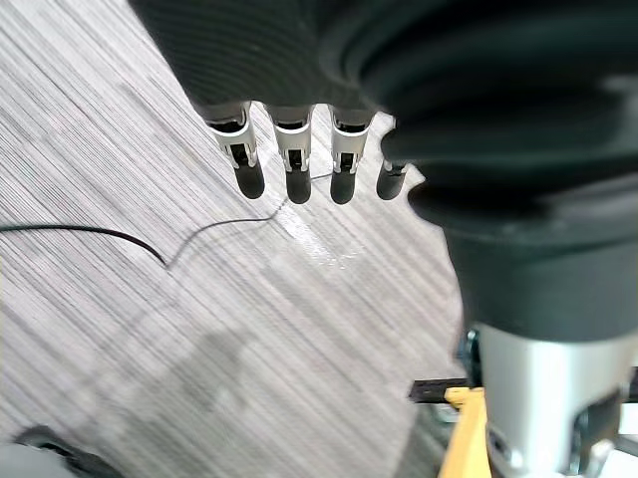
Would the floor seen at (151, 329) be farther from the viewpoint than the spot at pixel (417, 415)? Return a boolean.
false
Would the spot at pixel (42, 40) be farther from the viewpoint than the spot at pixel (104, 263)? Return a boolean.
true
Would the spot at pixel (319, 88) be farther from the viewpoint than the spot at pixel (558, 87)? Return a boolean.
true
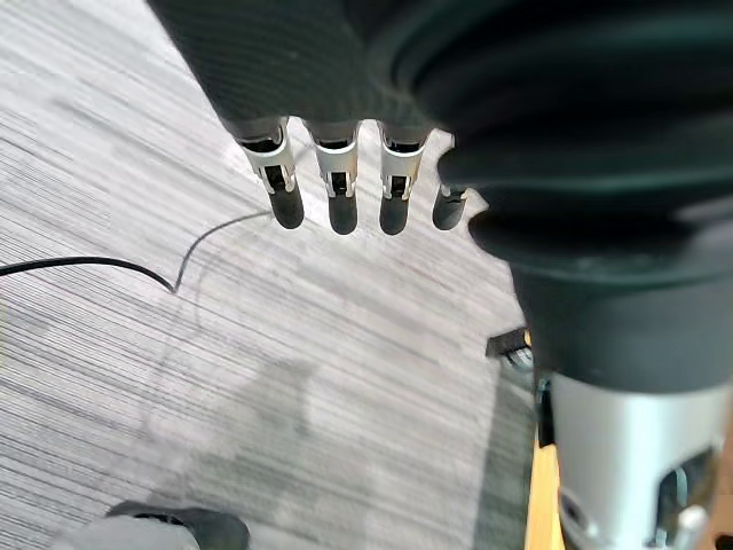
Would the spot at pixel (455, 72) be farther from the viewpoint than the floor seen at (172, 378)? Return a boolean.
false
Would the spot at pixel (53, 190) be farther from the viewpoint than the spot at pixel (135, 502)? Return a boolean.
true
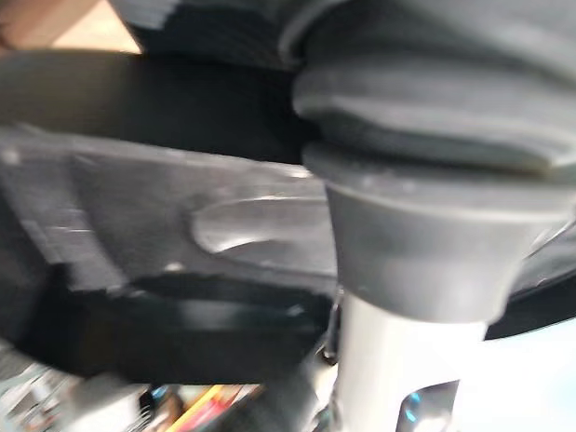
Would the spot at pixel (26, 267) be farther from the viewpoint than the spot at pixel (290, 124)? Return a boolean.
true
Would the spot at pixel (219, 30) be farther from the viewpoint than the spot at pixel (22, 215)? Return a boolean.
false
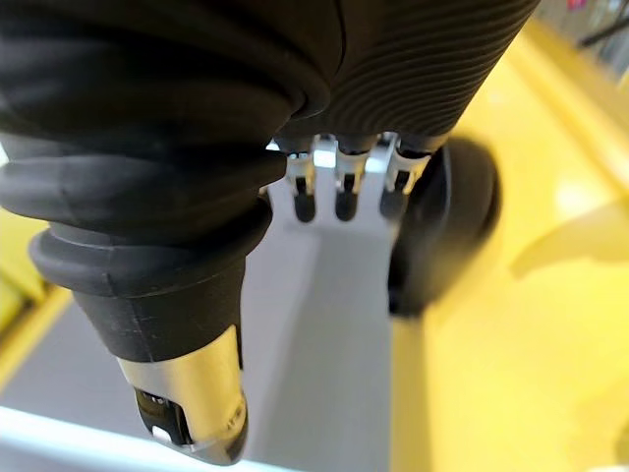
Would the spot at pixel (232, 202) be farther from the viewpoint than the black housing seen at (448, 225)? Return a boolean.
false
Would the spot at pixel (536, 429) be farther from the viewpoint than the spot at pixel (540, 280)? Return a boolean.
false
